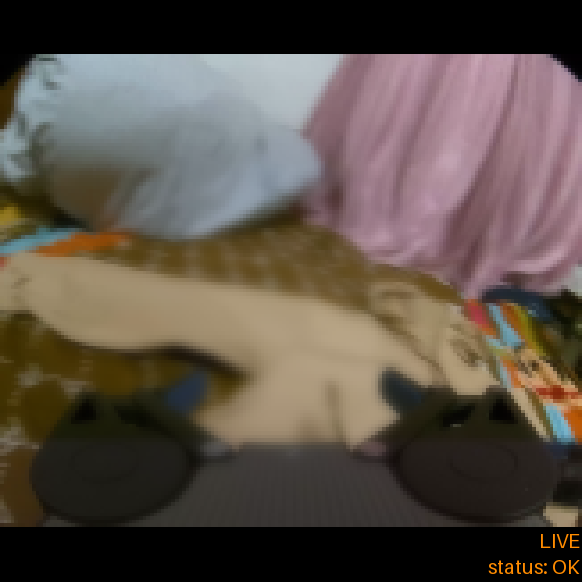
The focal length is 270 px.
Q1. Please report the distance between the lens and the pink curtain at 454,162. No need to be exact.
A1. Its depth is about 0.84 m.

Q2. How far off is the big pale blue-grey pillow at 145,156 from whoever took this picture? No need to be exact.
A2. About 0.38 m.

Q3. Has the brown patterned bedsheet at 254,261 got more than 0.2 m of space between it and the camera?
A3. yes

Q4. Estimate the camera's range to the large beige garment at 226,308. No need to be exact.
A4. It's roughly 0.36 m from the lens.

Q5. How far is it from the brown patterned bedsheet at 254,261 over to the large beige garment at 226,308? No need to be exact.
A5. My estimate is 0.20 m.

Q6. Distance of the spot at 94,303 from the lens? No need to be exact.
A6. Its depth is about 0.26 m.

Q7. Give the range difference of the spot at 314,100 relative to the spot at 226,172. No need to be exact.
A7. By about 0.47 m.

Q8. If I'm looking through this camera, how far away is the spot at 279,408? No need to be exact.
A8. About 0.24 m.

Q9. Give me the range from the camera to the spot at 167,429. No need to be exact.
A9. Around 0.07 m.

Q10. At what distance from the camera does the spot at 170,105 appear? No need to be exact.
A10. Close to 0.36 m.

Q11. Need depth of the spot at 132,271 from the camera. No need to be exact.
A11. Roughly 0.36 m.

